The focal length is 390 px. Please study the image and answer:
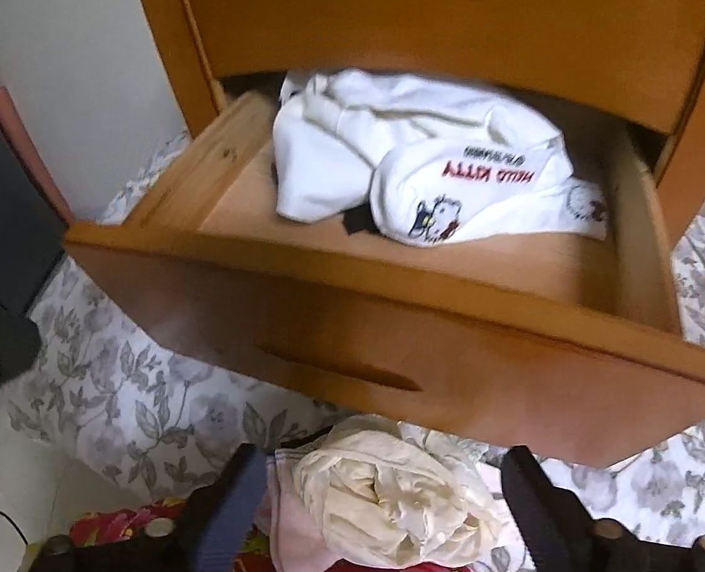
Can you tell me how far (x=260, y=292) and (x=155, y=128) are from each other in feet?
3.255

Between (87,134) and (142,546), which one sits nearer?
(142,546)

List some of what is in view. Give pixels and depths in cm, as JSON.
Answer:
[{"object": "crumpled cream fabric garment", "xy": [399, 506], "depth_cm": 21.5}]

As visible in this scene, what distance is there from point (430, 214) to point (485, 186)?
0.047 metres

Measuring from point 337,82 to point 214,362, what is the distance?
22.9 centimetres

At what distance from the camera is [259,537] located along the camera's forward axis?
225 mm

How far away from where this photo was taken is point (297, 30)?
251 mm

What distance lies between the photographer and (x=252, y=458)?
9.7cm

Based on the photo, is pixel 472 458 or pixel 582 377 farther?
pixel 472 458

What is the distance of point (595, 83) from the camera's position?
0.659ft

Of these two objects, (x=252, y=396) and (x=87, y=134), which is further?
(x=87, y=134)

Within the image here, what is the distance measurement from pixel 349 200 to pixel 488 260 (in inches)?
4.21

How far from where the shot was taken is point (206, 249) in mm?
168

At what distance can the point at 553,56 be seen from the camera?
0.201 meters

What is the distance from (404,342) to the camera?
16.1cm

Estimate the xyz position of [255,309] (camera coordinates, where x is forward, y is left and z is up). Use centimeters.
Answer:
(18.4, 4.7, -1.1)

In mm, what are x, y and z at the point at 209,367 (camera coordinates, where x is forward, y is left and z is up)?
(438, 173, -93)

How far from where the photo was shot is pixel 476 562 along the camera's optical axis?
10.89 inches
